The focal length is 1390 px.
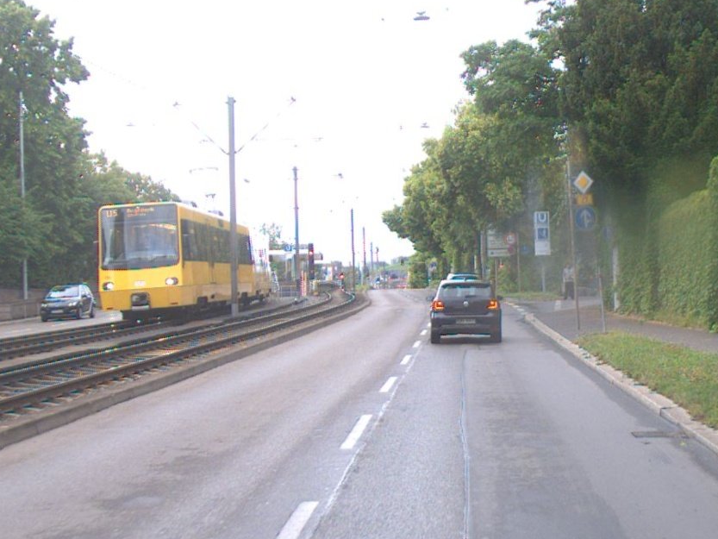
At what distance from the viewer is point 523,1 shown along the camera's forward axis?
54646 millimetres

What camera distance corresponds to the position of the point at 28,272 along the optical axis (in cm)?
7158

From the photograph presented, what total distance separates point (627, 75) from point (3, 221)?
3555 centimetres

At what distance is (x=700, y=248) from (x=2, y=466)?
22.4 metres

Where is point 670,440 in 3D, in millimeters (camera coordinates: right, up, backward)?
(2917, -1526, -12851)

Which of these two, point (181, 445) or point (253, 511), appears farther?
point (181, 445)

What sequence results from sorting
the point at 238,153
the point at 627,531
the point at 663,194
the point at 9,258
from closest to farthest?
the point at 627,531
the point at 663,194
the point at 238,153
the point at 9,258

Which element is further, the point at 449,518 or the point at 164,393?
the point at 164,393

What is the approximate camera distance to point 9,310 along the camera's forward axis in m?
62.3

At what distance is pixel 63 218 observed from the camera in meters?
75.1

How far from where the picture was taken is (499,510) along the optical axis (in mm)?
9347

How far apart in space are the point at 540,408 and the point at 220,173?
4305 centimetres

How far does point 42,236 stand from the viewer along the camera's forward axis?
234 feet

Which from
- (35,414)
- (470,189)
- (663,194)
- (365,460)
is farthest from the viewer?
(470,189)

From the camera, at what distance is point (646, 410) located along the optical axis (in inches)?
619

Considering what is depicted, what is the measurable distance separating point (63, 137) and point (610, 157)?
43499 mm

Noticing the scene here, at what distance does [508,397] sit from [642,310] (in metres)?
21.8

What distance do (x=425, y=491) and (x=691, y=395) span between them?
563 cm

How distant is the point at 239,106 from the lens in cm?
4931

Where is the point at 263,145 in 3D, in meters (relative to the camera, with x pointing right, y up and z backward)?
(-3.30, 4.14, -49.30)

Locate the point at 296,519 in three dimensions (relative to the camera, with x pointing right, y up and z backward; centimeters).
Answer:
(-40, -155, -915)

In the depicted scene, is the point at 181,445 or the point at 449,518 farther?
the point at 181,445

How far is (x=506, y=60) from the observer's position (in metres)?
52.8
